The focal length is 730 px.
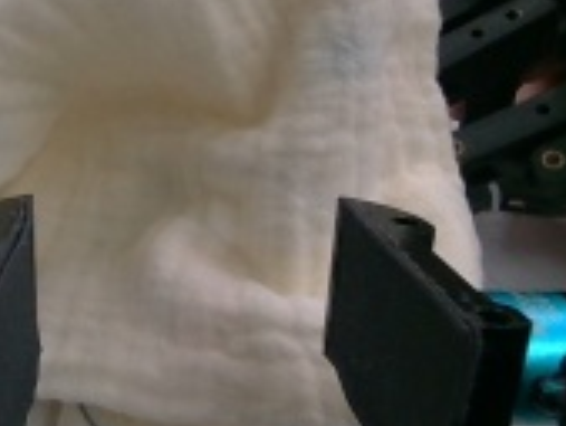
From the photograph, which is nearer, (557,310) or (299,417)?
(557,310)

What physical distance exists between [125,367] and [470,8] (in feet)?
0.55

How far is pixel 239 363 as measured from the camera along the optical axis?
0.387ft

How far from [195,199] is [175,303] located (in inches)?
0.73

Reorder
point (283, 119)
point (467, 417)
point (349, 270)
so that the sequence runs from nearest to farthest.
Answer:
point (467, 417) → point (349, 270) → point (283, 119)

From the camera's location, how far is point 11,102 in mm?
113

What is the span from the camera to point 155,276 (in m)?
0.12

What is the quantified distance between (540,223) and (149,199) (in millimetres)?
199

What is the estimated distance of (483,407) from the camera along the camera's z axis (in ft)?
0.25

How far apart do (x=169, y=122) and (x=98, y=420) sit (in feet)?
0.21

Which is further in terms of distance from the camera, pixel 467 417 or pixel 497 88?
pixel 497 88

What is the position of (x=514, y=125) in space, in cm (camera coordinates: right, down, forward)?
(6.0, -2.3, 21.4)

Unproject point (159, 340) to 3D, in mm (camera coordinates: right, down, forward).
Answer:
(-21, 22, 121)

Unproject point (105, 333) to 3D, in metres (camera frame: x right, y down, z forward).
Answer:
(-0.031, 0.021, 0.123)

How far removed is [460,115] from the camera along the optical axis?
244 mm

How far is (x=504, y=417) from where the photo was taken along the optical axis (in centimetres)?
7.6

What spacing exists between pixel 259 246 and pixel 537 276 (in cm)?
17.0

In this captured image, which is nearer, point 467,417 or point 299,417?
point 467,417

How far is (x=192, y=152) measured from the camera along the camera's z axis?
125 millimetres

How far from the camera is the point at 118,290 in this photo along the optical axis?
0.411 feet

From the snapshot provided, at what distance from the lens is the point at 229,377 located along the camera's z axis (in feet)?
0.39

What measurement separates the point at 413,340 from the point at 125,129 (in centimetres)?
6.6

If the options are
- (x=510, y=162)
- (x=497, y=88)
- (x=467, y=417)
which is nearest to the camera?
(x=467, y=417)
